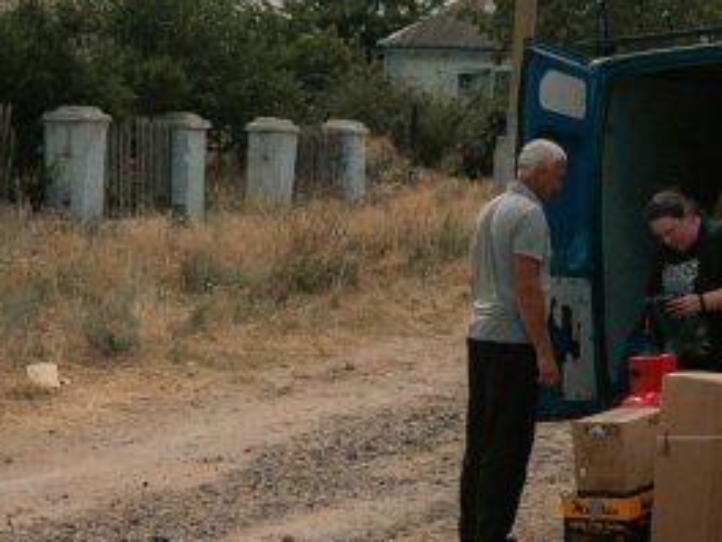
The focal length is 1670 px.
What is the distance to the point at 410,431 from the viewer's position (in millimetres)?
10755

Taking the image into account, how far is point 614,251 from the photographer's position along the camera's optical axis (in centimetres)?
891

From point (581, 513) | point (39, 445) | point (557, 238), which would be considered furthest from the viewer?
point (39, 445)

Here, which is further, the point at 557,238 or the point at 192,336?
the point at 192,336

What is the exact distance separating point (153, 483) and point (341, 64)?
32.9m

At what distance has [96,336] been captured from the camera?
1308cm

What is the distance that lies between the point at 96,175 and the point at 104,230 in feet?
9.59

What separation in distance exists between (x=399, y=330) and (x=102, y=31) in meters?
13.5

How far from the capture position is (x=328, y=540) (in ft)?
25.7

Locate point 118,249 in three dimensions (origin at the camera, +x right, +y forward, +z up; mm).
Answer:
(-2472, 17066, 226)

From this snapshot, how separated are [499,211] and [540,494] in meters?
2.07

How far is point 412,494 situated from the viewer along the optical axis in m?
8.87

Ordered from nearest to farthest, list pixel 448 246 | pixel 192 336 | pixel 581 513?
pixel 581 513, pixel 192 336, pixel 448 246

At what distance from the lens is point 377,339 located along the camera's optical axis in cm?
1513

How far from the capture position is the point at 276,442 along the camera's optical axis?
10.3 m

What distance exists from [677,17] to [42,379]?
26432 millimetres

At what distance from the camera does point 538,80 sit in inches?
332

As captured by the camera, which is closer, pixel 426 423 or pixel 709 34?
pixel 709 34

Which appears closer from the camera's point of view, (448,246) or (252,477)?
(252,477)

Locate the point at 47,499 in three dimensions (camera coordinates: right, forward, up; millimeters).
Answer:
(-1617, 8744, -1176)

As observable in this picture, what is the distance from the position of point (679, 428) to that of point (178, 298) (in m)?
9.64

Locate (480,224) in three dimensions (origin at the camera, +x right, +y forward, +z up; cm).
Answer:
(53, 744, 21)

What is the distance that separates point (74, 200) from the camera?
21.4 meters
